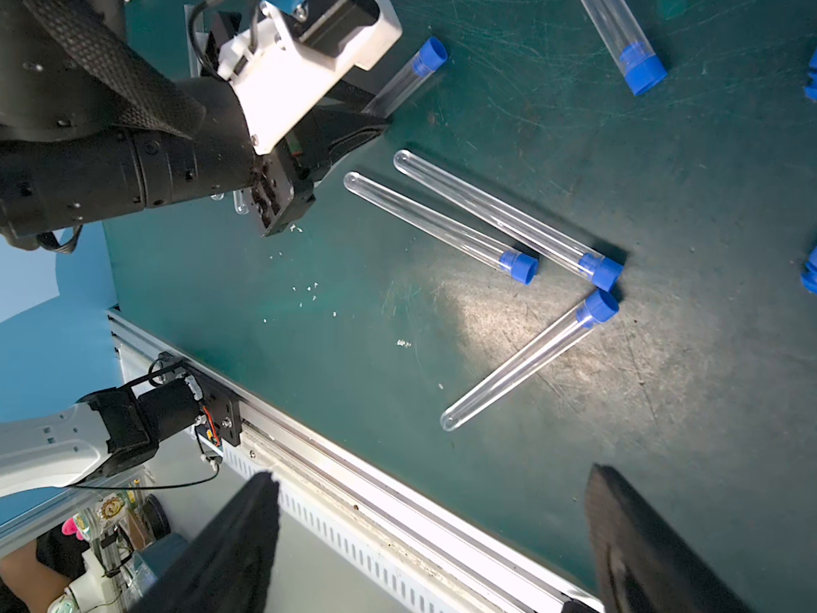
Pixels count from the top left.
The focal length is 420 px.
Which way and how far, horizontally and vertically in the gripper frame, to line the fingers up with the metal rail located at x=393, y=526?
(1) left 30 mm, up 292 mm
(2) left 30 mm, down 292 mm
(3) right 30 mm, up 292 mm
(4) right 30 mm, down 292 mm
(2) left 30 mm, down 292 mm
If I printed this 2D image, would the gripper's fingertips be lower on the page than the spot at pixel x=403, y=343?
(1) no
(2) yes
(2) yes
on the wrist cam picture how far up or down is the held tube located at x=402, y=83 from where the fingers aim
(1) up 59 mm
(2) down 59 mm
(1) up 59 mm
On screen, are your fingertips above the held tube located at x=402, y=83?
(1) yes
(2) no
(2) no
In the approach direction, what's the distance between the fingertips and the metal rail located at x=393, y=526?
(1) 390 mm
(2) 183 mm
(2) 183 mm
